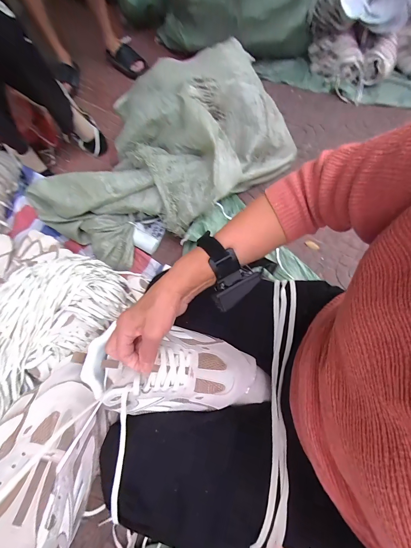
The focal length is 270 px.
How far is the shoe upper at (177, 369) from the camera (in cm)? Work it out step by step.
Edge pixels: (82, 366), (269, 379)
Real size ≈ 28.9 cm
Size in the image = √((269 - 82)² + (379 - 366)²) = 187 px
Depth = focal length · real size / size in the image = 270 · 28.9 / 187 = 41.7 cm
